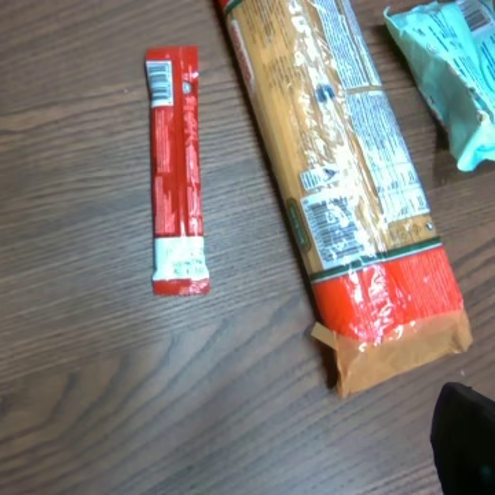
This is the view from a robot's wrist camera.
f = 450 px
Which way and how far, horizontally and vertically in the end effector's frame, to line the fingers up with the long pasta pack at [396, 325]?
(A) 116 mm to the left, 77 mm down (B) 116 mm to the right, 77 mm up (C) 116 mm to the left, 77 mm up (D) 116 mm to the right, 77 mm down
D

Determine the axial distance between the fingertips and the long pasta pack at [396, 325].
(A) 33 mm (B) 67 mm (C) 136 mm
C

